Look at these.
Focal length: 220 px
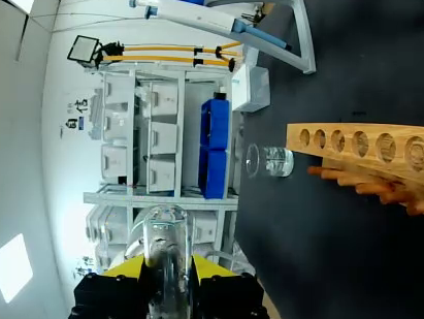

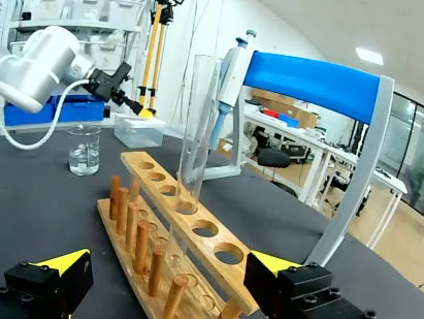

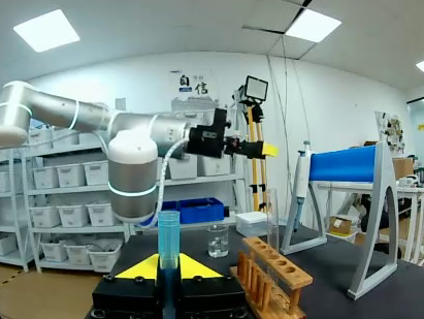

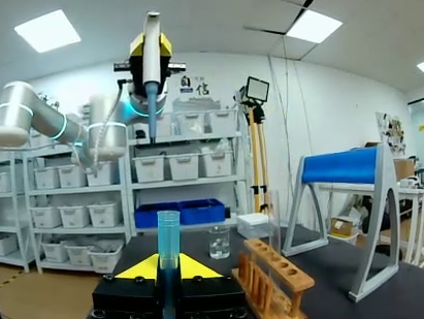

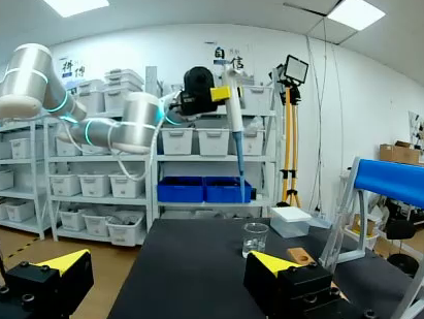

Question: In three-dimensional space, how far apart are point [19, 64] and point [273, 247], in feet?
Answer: 2.7

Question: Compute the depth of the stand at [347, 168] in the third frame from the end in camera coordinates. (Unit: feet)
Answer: 1.3

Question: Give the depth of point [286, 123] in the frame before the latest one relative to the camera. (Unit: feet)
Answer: 9.4

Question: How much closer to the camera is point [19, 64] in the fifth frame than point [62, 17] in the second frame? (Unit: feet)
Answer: 2.7

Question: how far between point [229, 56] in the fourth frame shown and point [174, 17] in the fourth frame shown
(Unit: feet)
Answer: 3.6

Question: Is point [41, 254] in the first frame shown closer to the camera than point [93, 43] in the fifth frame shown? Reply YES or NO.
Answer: YES

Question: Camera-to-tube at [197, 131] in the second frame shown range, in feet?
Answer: 0.5

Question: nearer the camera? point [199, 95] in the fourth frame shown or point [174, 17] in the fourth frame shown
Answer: point [174, 17] in the fourth frame shown

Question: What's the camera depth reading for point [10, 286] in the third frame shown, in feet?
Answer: 3.8

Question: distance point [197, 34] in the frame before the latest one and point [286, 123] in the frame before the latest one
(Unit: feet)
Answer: 5.3

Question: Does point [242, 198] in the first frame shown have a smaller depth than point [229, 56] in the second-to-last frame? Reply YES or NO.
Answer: YES

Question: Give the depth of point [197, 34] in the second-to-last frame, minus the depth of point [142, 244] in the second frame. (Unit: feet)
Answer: 7.1

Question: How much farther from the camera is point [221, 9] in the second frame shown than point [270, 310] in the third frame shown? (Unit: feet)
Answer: 7.4

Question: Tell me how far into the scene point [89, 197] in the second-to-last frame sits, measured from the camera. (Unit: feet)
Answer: 7.3

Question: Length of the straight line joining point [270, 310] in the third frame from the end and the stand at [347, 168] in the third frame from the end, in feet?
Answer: 1.0

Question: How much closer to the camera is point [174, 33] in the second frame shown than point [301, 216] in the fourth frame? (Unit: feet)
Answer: 1.8

